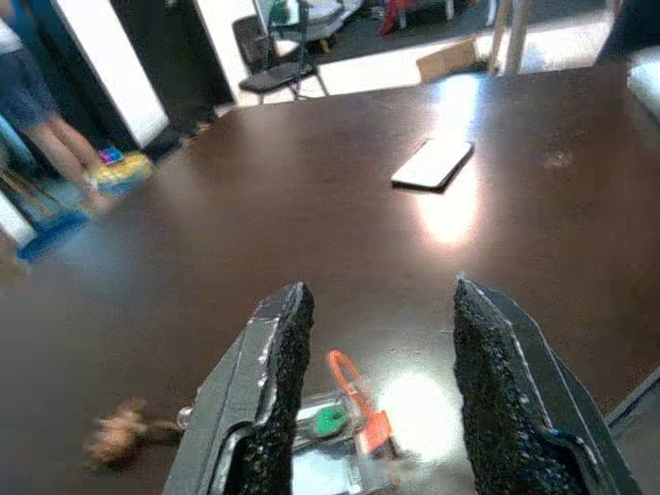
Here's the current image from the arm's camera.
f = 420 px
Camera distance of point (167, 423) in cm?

~25.7 cm

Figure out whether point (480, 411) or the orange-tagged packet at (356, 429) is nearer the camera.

point (480, 411)

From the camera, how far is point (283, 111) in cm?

~80.3 cm

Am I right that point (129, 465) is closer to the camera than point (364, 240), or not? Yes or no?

yes

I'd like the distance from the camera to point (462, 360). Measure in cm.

~10.0 cm

